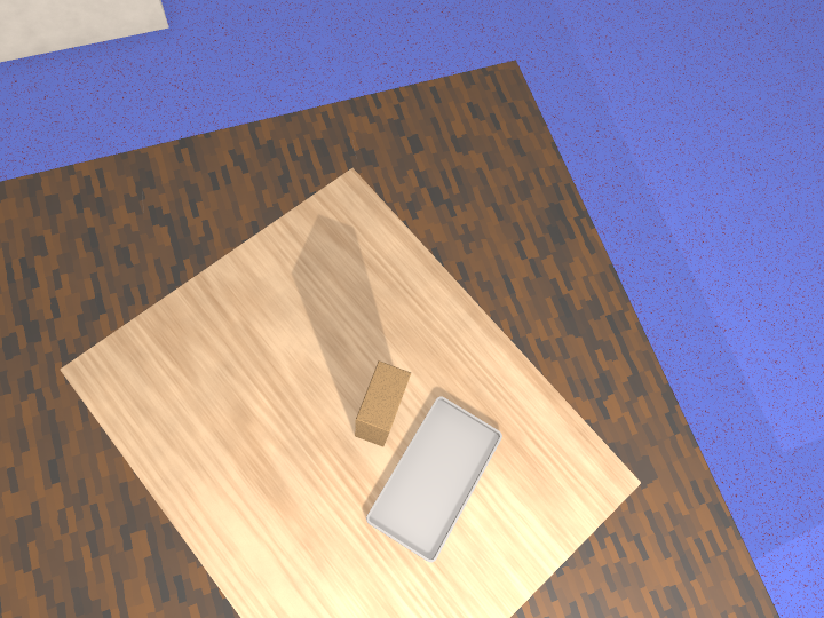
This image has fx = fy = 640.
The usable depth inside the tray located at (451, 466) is 0.008 metres.
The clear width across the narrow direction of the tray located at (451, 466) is 0.082 metres.
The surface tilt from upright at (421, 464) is 90°.
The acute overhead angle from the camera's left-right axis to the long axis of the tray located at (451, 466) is 59°.
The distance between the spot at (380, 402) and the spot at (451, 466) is 0.156 metres.
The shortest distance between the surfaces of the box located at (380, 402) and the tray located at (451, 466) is 0.023 metres.
